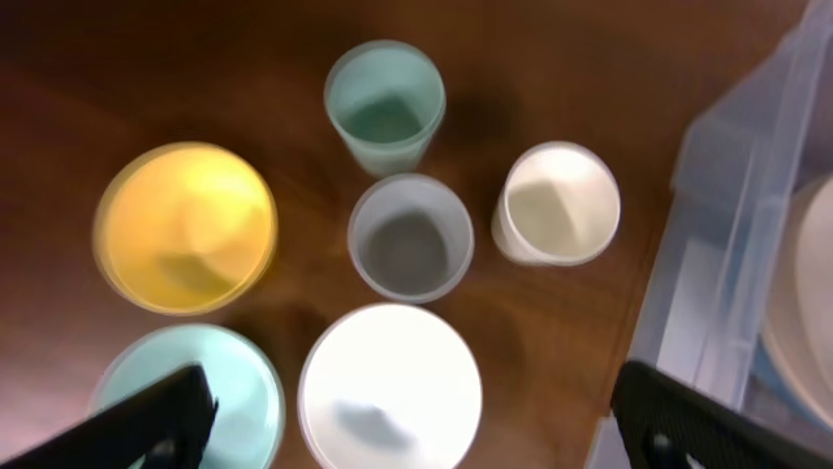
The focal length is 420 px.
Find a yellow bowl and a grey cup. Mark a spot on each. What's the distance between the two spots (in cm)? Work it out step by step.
Yellow bowl: pixel (186, 216), depth: about 33.6 cm
Grey cup: pixel (411, 233), depth: about 34.0 cm
Offset across the image: about 18.0 cm
Depth offset = 34.0 - 33.6 = 0.4 cm
Distance = sqrt(offset across the image^2 + depth offset^2) = sqrt(18.0^2 + 0.4^2) = 18.0 cm
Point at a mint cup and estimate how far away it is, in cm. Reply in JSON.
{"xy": [383, 90], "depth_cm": 32.6}
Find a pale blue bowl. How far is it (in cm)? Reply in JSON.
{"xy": [244, 383], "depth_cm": 31.3}
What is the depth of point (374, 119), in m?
0.353
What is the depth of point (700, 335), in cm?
34.0
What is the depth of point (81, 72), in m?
0.363
